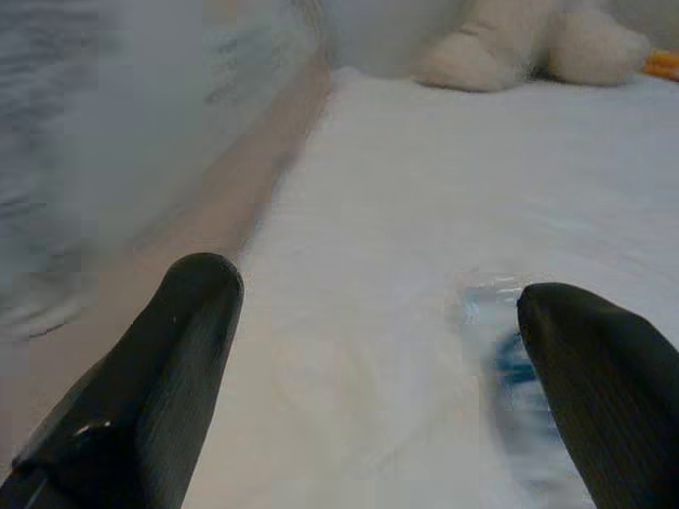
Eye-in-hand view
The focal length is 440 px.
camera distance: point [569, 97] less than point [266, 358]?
No.
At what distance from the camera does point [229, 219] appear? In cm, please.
Around 46.6 cm.
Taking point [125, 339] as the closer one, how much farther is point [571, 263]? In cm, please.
Around 35.6 cm.
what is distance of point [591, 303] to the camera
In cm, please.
Around 8.4 cm.
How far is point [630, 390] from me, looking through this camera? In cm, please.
Around 6.5 cm.
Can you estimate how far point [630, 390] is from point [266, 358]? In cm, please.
Around 29.0 cm.
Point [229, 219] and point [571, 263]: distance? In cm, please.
Around 34.7 cm.
